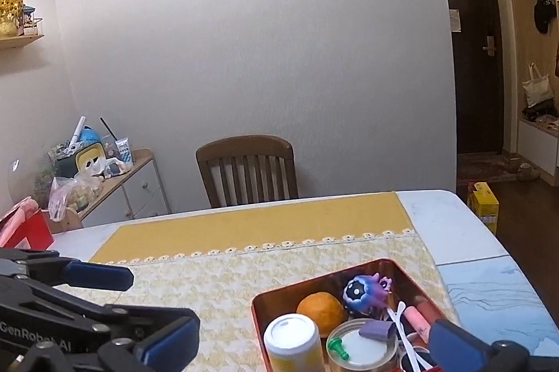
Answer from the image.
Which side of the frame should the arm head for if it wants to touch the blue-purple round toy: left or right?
Right.
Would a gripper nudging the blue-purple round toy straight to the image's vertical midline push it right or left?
Left.
